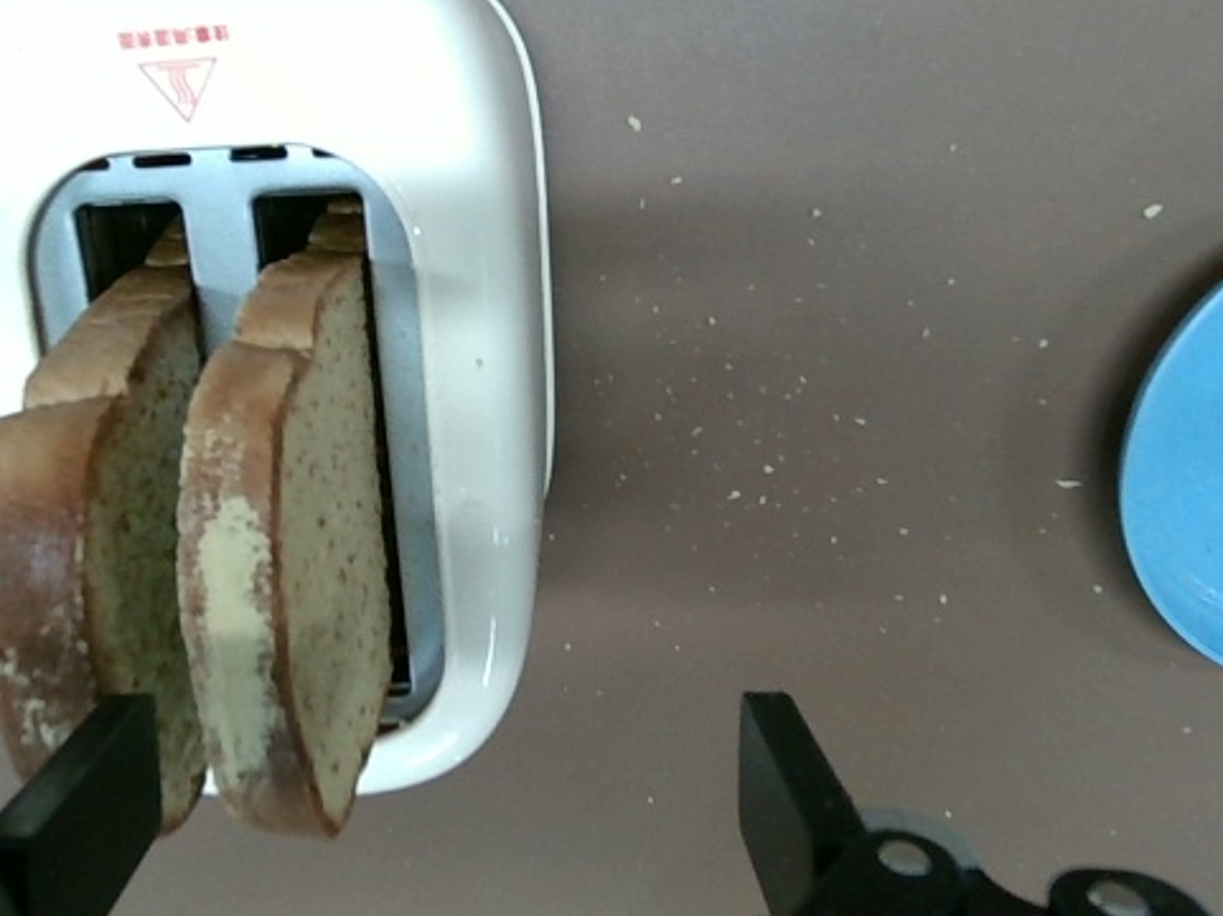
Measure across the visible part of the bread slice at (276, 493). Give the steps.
True size ≈ 10.5 cm
Edge pixels: (261, 279), (301, 830)
Apparent size = √((301 − 261)² + (830 − 279)²) = 552 px
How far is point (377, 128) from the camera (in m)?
0.21
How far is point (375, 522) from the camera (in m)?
0.23
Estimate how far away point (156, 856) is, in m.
0.46
